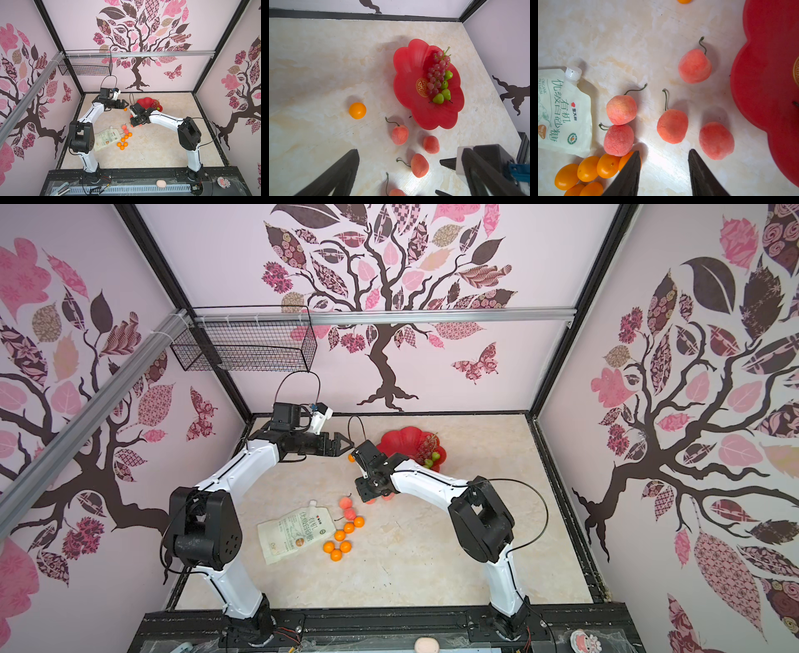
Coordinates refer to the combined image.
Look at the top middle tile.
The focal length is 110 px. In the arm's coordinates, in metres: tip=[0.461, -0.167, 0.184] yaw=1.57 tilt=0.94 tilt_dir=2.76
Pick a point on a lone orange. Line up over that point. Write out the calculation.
Lone orange: pixel (357, 110)
Going straight down, the gripper lands at: (371, 146)
Offset right in the picture ≈ -0.040 m
Offset up in the picture ≈ 0.063 m
Picture right, in the arm's axes = (cos(yaw), sin(yaw)) = (cos(1.57), sin(1.57)) = (0.001, 1.000)
Picture up, in the arm's axes = (-sin(yaw), cos(yaw)) = (-1.000, 0.001)
Move = offset right × picture right + offset up × picture up = -0.040 × (0.001, 1.000) + 0.063 × (-1.000, 0.001) = (-0.063, -0.040) m
Goal = tip + move = (0.461, -0.167) + (-0.063, -0.040) = (0.398, -0.207) m
Distance to move = √((-0.063)² + (-0.040)²) = 0.075 m
Lined up before moving (within 0.02 m)? 0.075 ≥ 0.02, so no
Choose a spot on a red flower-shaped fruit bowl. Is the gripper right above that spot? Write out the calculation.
Red flower-shaped fruit bowl: pixel (412, 68)
Going straight down, the gripper lands at: (371, 146)
Offset right in the picture ≈ 0.097 m
Offset up in the picture ≈ 0.210 m
Picture right, in the arm's axes = (cos(yaw), sin(yaw)) = (cos(1.57), sin(1.57)) = (0.001, 1.000)
Picture up, in the arm's axes = (-sin(yaw), cos(yaw)) = (-1.000, 0.001)
Move = offset right × picture right + offset up × picture up = 0.097 × (0.001, 1.000) + 0.210 × (-1.000, 0.001) = (-0.210, 0.097) m
Goal = tip + move = (0.461, -0.167) + (-0.210, 0.097) = (0.251, -0.070) m
Distance to move = √((-0.210)² + 0.097²) = 0.231 m
Lined up (within 0.02 m)? 0.231 ≥ 0.02, so no
